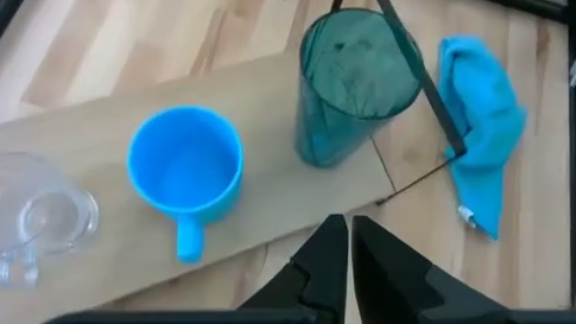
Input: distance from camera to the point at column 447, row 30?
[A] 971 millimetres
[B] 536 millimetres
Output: B
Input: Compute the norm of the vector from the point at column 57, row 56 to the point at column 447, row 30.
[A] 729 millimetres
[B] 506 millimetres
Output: B
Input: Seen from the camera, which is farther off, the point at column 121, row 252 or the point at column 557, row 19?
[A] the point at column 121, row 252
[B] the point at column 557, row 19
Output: B
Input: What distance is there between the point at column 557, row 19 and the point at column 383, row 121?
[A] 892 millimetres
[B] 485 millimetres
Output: B
